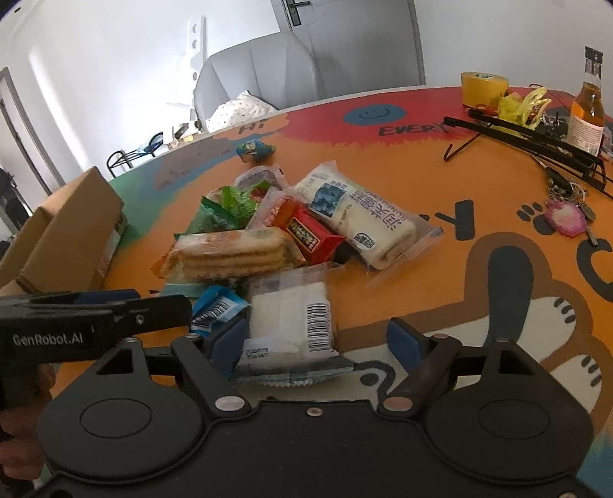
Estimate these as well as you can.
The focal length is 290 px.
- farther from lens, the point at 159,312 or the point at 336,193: The point at 336,193
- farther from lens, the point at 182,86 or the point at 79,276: The point at 182,86
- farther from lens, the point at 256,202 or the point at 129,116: The point at 129,116
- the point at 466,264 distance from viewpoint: 18 cm
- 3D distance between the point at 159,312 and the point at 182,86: 210 cm
